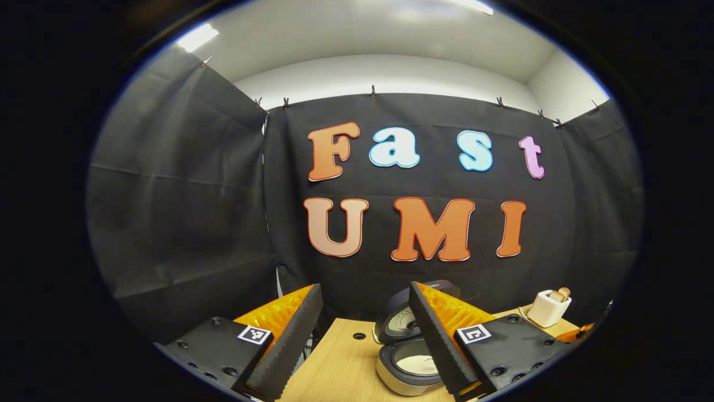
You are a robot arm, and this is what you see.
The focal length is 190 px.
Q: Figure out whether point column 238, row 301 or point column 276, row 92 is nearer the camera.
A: point column 238, row 301
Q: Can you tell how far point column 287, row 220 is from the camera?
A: roughly 93.0 centimeters
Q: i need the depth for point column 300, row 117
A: roughly 94.9 centimeters
